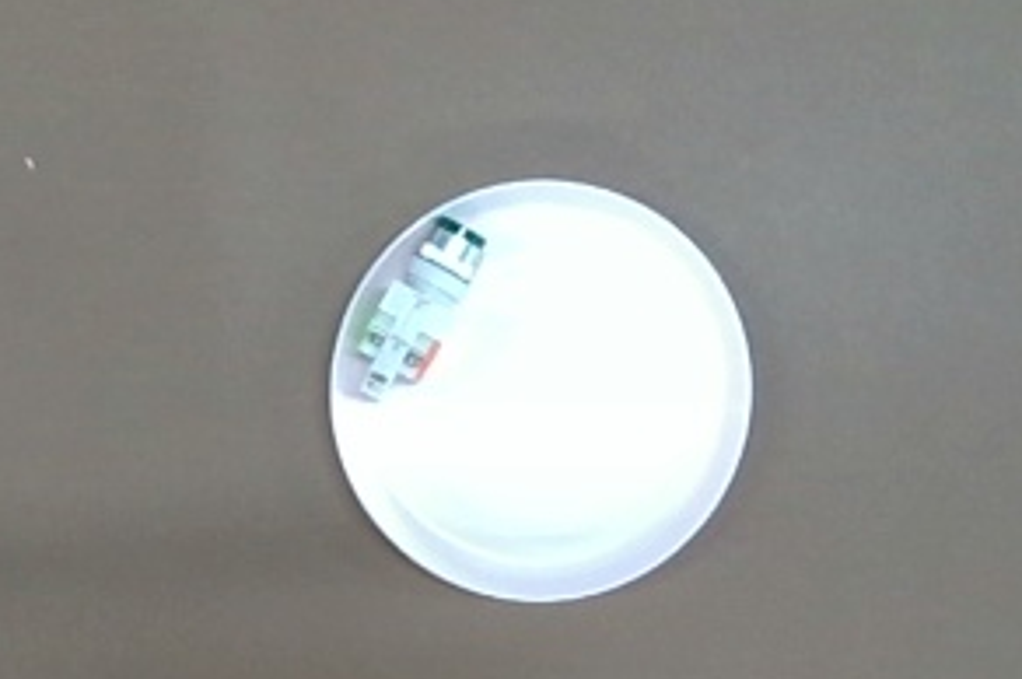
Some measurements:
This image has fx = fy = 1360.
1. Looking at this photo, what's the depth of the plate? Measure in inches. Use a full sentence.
The camera is separated from the plate by 24.1 inches.
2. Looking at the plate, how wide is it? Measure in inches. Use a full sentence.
The breadth of the plate is about 7.3 inches.
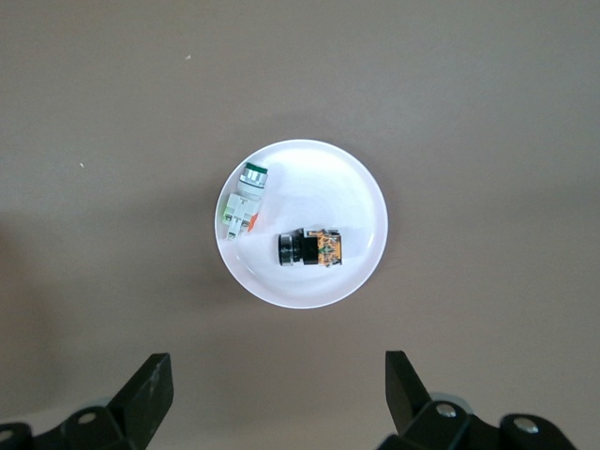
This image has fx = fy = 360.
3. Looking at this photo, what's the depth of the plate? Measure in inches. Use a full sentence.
The camera is separated from the plate by 15.5 inches.
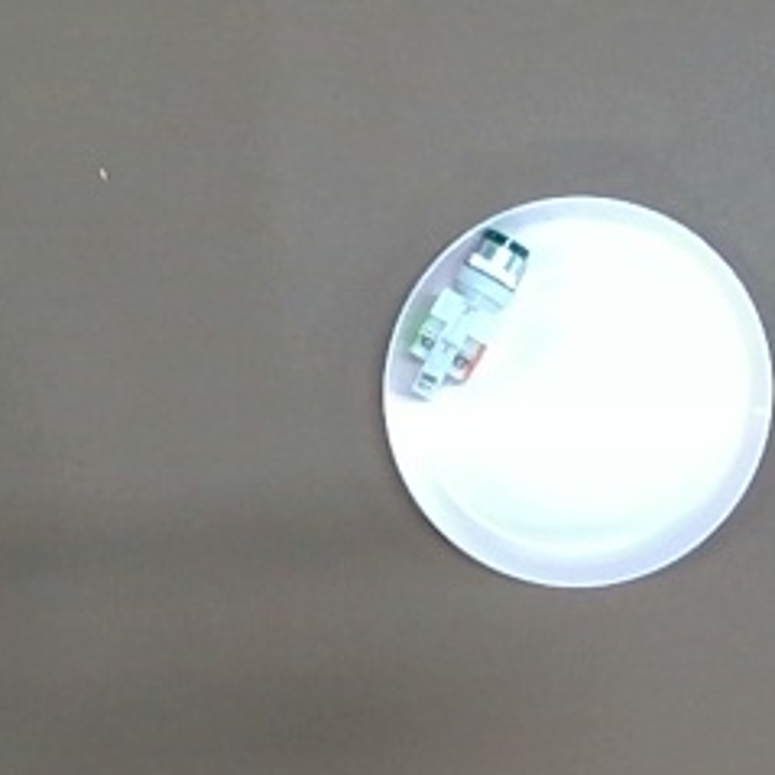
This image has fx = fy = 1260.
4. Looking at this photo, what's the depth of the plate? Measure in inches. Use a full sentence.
The camera is separated from the plate by 24.1 inches.
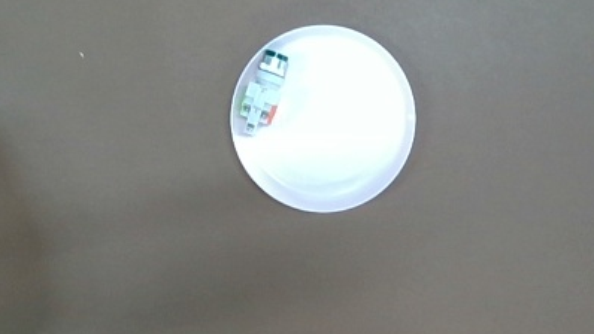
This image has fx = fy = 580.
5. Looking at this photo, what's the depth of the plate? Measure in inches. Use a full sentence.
The camera is separated from the plate by 23.4 inches.
